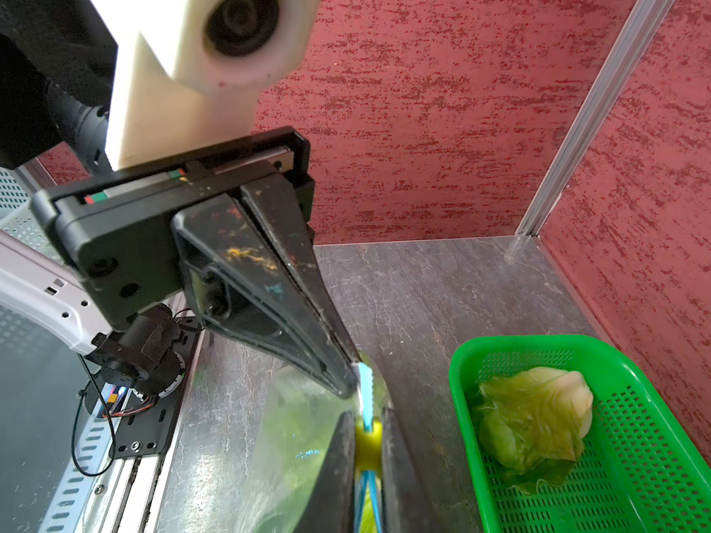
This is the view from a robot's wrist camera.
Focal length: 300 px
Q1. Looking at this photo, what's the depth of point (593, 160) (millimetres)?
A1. 574 mm.

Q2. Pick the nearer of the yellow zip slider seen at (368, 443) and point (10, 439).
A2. The yellow zip slider seen at (368, 443).

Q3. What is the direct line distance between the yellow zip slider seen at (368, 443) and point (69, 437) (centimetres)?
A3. 54.3 cm.

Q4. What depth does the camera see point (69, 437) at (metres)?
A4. 0.419 m.

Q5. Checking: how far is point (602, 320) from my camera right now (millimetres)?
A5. 575 mm.

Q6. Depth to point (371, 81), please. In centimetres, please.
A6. 48.8 cm.

